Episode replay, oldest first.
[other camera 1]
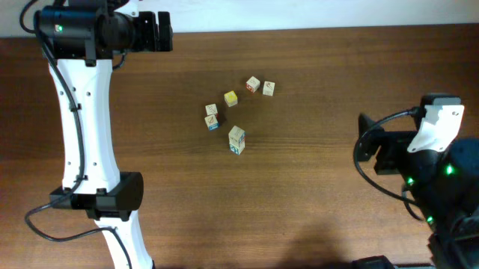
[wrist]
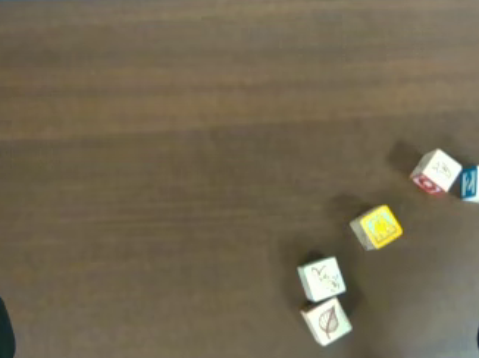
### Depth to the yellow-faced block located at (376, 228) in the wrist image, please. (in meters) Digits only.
0.429

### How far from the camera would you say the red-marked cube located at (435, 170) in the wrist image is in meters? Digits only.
0.447

